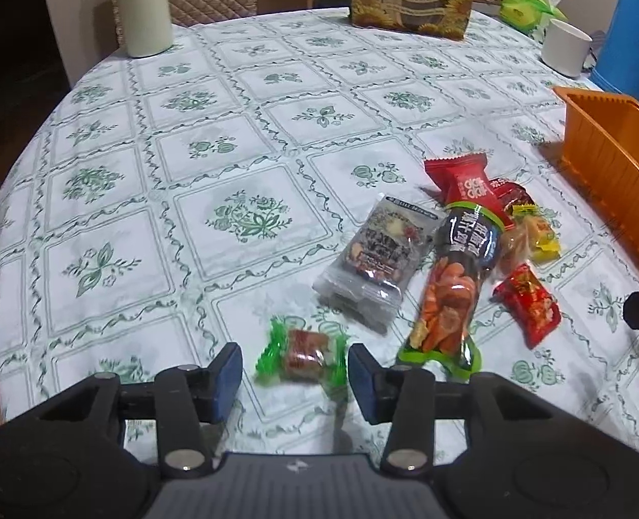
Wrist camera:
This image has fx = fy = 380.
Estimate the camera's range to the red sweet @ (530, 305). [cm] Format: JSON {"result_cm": 19.8}
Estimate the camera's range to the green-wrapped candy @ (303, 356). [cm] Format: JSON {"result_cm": 17.3}
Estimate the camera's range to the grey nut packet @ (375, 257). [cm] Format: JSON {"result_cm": 20.2}
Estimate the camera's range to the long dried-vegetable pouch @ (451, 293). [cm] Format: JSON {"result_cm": 18.5}
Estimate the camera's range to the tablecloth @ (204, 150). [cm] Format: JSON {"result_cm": 28.4}
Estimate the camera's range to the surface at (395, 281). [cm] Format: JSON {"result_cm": 19.4}
